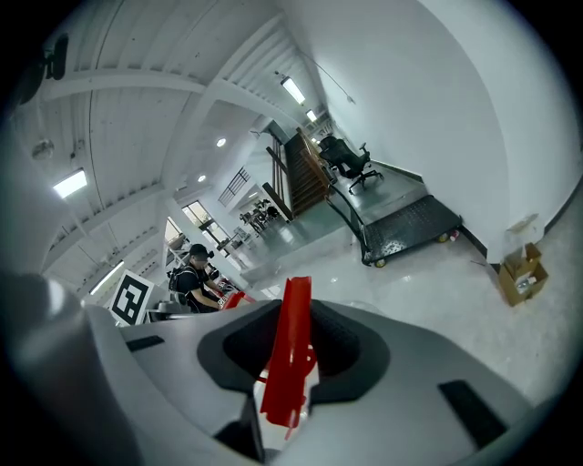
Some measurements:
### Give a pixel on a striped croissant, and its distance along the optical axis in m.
not in the image

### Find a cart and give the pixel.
(405, 223)

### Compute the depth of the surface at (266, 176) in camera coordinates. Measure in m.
4.03

